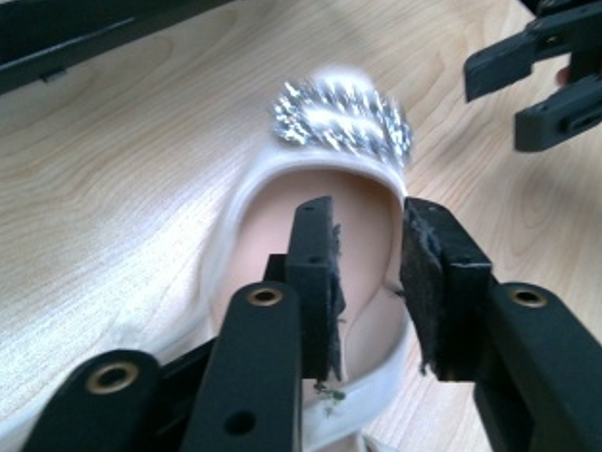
Estimate the camera's range to the spot at (574, 191). Reply in plain English.
Answer:
Estimated at 316mm.
need distance the spot at (379, 77) to the spot at (574, 191)
Reply in plain English.
Answer:
About 183mm, straight-line.
Looking at this photo, what's the depth of the spot at (72, 297)? Reply in plain English.
Answer:
152mm.
Next: the spot at (183, 370) or the spot at (427, 106), which is closer to the camera? Reply in plain English.
Answer:
The spot at (183, 370) is closer to the camera.
Give the 3D distance separating the spot at (516, 195) and the spot at (72, 297). Reply in plain English.
Answer:
Around 270mm, point to point.
The spot at (424, 414) vs the spot at (516, 195), which is nearer the lens? Reply in plain English.
Answer:
Going with the spot at (424, 414).
